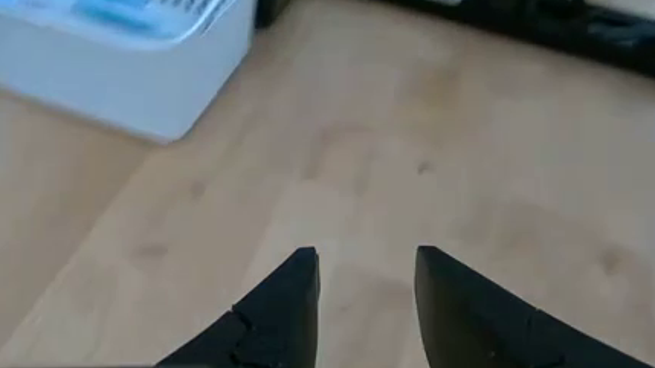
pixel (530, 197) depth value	336 mm
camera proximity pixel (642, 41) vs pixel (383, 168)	Pixel (383, 168)
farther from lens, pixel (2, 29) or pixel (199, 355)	Pixel (2, 29)
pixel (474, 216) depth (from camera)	321 mm
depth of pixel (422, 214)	317 mm
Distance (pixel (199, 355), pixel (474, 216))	282 mm
